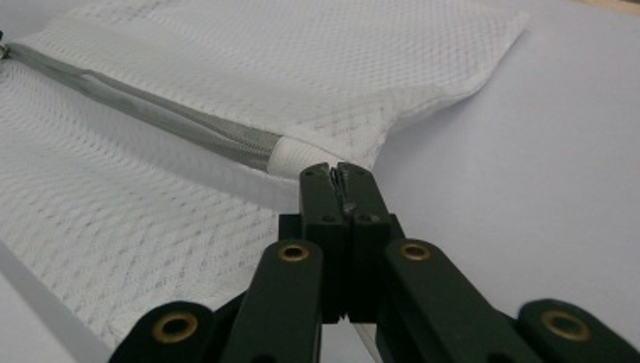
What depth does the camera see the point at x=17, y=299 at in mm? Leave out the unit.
152

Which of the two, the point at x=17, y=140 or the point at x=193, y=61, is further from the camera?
point at x=193, y=61

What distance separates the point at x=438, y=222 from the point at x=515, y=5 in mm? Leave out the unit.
256

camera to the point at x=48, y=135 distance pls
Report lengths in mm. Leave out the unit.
218

